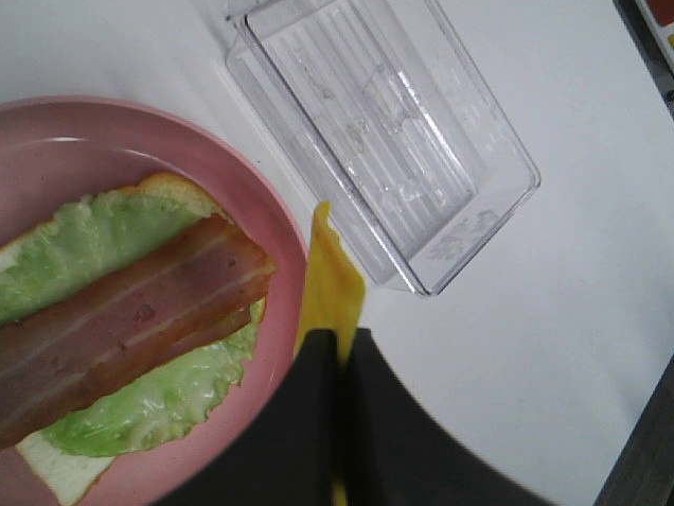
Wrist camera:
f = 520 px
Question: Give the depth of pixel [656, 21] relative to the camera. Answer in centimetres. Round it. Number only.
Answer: 147

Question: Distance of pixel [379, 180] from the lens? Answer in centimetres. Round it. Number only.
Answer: 35

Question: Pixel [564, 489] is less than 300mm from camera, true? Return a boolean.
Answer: False

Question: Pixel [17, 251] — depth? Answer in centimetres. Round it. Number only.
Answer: 22

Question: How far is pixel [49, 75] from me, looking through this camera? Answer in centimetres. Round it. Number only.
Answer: 26

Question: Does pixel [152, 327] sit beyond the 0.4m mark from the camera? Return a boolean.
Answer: False

